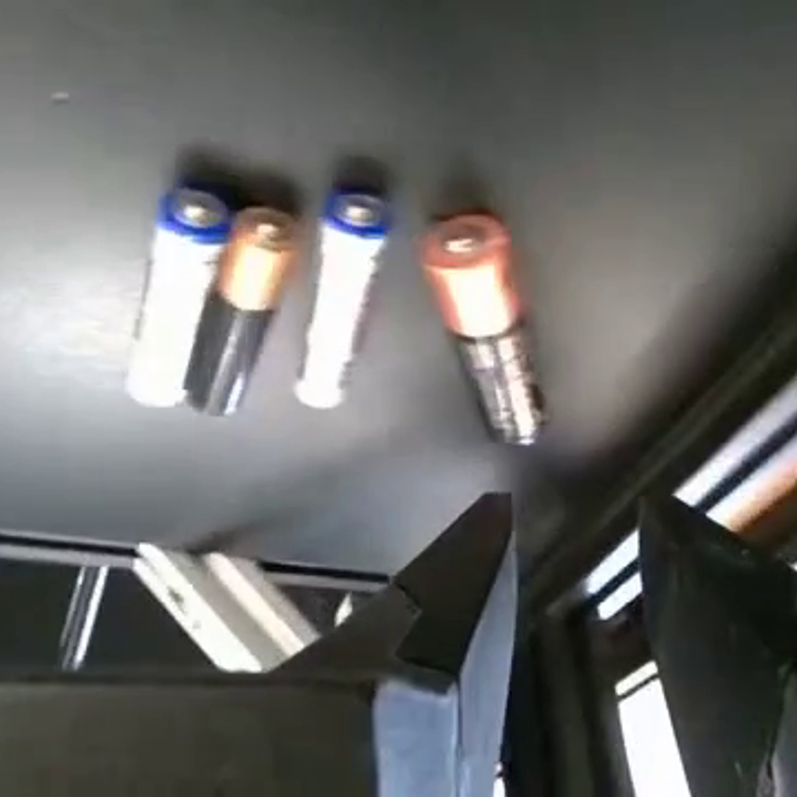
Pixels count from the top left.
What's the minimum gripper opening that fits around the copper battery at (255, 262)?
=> 1.0 cm
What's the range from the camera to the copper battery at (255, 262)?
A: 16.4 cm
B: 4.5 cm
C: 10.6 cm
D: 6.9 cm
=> C
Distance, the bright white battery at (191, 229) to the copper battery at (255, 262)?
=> 1.0 cm
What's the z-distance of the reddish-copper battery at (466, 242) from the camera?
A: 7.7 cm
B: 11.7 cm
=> B
